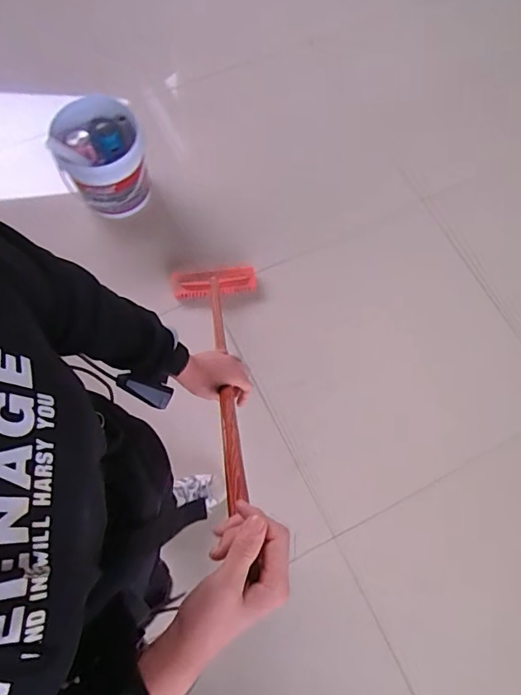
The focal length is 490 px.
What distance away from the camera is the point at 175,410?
155.9 cm

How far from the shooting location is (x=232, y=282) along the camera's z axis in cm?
137.3

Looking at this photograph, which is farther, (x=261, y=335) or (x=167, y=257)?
(x=167, y=257)

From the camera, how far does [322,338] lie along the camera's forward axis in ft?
4.80

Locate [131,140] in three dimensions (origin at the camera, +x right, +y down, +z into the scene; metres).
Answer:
(-0.360, -0.576, 1.353)

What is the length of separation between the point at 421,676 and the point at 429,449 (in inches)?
26.23

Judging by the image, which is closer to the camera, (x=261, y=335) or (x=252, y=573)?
(x=252, y=573)

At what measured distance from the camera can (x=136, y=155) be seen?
137.4 cm

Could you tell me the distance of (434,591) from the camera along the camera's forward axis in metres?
1.56

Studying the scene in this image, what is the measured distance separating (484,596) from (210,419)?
1052 mm

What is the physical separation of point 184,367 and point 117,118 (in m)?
0.99

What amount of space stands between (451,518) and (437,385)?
1.689ft

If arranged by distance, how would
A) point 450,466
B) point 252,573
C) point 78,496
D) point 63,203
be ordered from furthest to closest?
point 63,203 > point 450,466 > point 252,573 > point 78,496

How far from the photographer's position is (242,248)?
1578mm

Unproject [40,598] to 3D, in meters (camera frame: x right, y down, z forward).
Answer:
(-0.126, 0.144, 0.280)

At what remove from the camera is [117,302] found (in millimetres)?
529

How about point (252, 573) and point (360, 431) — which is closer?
point (252, 573)

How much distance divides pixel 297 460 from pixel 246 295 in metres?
0.51

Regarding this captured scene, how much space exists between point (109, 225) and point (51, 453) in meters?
1.55

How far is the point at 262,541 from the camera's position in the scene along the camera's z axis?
0.37 metres

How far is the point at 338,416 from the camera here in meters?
1.44

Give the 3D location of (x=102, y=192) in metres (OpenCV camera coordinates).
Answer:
(-0.450, -0.441, 1.383)

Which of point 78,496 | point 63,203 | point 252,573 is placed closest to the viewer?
point 78,496
